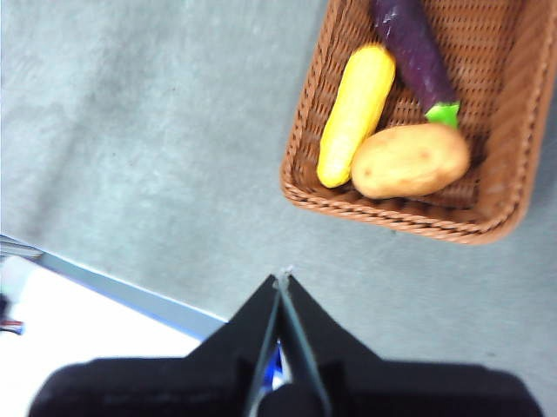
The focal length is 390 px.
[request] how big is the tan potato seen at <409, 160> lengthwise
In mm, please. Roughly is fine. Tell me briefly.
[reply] It's about 91 mm long.
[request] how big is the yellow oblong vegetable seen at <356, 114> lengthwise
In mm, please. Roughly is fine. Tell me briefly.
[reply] It's about 137 mm long.
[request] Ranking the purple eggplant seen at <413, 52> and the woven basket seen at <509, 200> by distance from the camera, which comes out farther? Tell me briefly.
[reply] The purple eggplant is deeper.
